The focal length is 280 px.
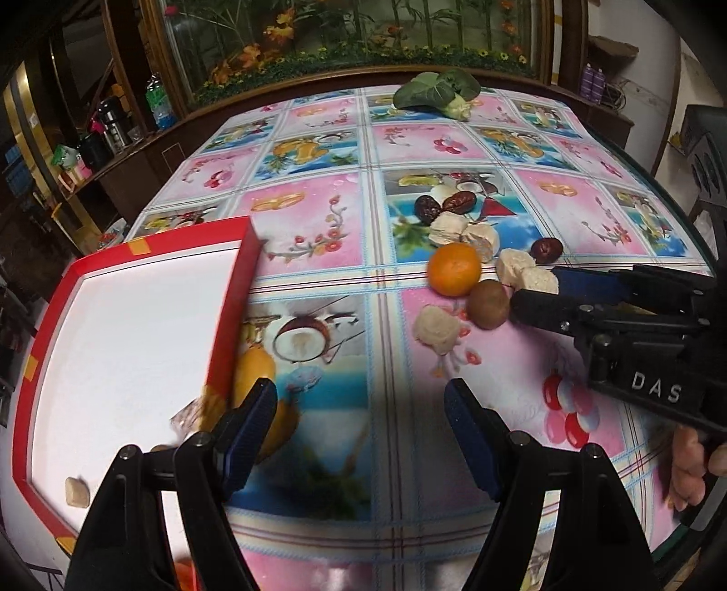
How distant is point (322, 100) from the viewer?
1.383ft

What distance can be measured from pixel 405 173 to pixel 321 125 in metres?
0.221

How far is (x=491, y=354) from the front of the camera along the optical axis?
0.449 feet

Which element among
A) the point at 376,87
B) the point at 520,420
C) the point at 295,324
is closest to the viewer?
the point at 520,420

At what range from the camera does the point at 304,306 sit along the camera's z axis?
169 millimetres

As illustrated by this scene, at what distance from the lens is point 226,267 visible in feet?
0.623

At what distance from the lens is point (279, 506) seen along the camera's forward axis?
103 millimetres

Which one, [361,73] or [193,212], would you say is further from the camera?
[361,73]

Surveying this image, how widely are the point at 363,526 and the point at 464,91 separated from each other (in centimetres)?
53.3

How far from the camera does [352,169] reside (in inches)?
10.26

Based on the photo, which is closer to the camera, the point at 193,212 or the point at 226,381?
the point at 226,381

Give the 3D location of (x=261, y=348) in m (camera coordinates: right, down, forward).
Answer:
(-0.058, 0.024, 0.155)

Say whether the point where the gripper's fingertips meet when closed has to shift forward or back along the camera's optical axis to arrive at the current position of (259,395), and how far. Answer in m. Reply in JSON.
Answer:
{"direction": "back", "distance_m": 0.032}

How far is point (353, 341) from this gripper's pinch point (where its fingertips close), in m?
0.027

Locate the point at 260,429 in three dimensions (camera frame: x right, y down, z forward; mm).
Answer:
(-37, 45, 92)

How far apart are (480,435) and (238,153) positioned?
435 millimetres

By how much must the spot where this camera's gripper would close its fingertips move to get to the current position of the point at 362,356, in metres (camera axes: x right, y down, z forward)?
(0.001, -0.009, 0.015)

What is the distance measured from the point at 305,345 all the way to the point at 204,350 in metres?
0.065

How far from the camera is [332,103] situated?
409 mm

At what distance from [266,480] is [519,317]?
154mm

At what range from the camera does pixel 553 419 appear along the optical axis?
11.0 cm

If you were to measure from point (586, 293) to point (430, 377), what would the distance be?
0.360 ft

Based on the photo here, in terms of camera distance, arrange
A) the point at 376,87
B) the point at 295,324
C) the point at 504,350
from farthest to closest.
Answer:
the point at 376,87 > the point at 295,324 > the point at 504,350

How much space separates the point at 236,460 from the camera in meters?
0.070

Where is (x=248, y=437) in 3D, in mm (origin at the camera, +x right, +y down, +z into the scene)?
(-37, 43, 81)

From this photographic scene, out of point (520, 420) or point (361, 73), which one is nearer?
point (520, 420)

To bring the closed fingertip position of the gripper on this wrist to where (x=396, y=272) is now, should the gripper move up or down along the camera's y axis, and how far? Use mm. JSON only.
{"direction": "up", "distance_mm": 57}
